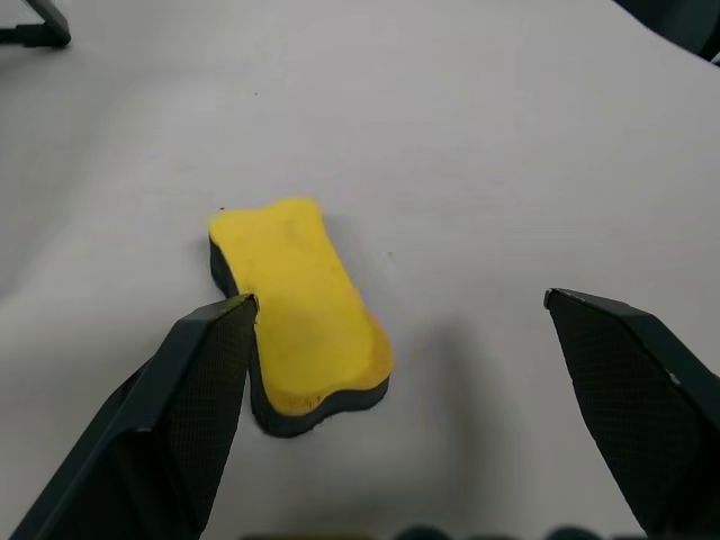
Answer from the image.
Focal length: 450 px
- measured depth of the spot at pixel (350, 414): 0.12 m
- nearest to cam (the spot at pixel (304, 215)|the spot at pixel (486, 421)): the spot at pixel (486, 421)
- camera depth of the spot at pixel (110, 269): 0.14 m
